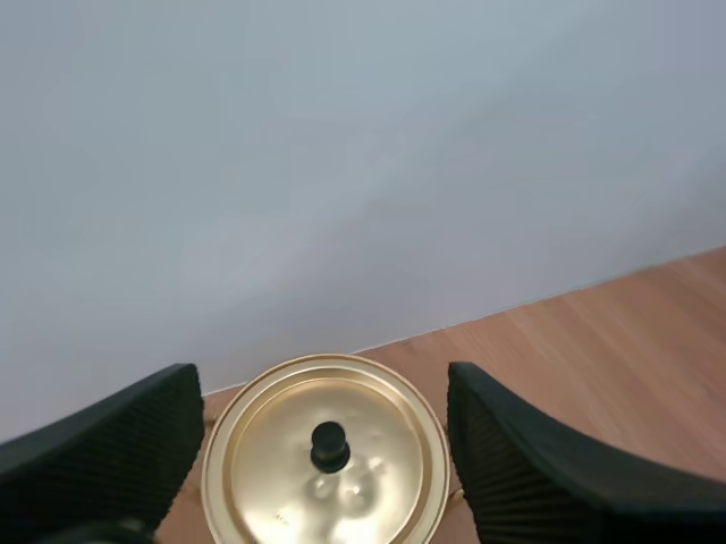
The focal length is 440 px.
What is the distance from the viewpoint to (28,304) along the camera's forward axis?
285 mm

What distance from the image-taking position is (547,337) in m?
0.497

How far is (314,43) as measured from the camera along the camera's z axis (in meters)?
0.246

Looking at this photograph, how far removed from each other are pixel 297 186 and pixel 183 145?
77 mm

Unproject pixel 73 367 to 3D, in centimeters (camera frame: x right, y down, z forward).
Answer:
(-22.8, 7.4, 33.4)

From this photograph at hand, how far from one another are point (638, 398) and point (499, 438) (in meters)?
0.449

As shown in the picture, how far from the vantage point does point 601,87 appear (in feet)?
1.132

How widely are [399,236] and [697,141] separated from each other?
32.6 cm

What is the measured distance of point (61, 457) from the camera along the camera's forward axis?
6.8 centimetres

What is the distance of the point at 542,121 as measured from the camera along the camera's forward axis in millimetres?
345

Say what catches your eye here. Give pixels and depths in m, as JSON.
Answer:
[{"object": "black knob", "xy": [328, 445], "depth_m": 0.288}]

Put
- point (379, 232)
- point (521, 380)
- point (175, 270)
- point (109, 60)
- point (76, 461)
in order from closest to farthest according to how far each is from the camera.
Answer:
1. point (76, 461)
2. point (109, 60)
3. point (175, 270)
4. point (379, 232)
5. point (521, 380)

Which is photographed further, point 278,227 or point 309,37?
point 278,227

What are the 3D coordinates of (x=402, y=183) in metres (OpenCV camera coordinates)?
(0.023, -0.067, 0.334)

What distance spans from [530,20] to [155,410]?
1.017 ft

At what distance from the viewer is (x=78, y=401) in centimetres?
36.1

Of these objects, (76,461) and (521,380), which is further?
(521,380)

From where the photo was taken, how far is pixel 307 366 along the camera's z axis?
1.177ft
